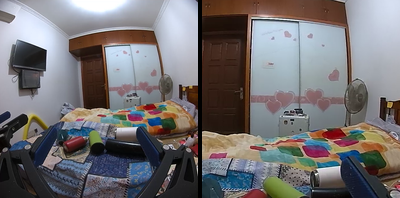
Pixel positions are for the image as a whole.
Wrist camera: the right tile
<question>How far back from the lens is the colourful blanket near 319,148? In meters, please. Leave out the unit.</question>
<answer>1.081</answer>
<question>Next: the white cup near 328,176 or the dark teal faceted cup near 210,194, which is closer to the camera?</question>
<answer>dark teal faceted cup</answer>
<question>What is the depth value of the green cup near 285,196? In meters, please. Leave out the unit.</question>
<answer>0.396</answer>
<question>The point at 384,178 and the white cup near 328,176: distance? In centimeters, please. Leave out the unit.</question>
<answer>66.0</answer>
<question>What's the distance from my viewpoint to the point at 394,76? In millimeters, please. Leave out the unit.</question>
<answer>1710</answer>
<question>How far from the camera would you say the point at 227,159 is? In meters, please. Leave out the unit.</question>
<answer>0.734</answer>
